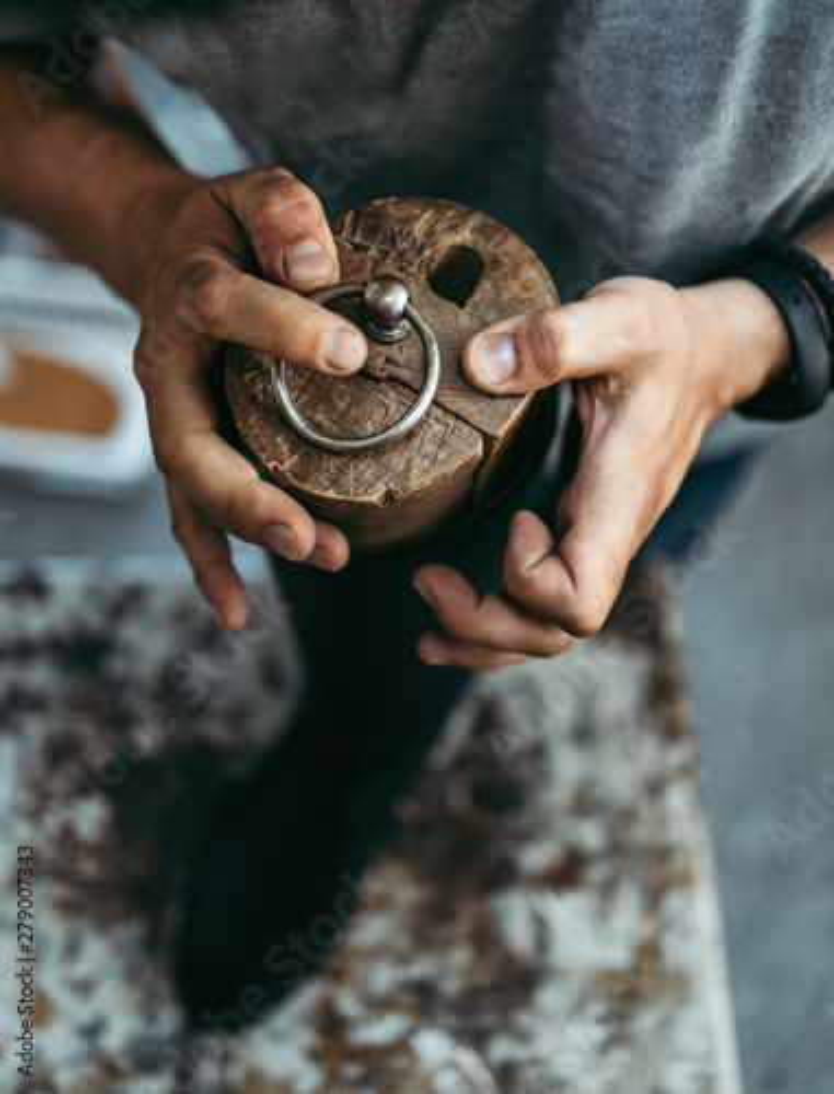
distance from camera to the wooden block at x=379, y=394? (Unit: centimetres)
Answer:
35
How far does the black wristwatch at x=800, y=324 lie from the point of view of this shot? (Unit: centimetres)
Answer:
45
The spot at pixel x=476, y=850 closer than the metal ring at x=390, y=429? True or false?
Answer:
False.
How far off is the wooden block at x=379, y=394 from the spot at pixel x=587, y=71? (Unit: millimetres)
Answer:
147
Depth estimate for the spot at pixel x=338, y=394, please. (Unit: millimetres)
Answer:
352
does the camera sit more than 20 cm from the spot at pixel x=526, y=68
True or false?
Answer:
True.
